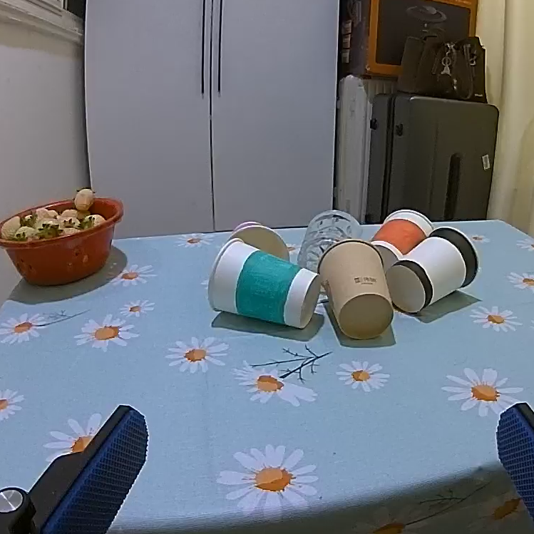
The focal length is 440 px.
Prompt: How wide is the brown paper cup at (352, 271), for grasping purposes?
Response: about 0.053m

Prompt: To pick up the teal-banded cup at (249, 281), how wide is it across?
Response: about 0.060m

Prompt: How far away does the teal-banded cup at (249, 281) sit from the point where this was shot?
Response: about 0.399m

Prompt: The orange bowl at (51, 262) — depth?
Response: about 0.447m

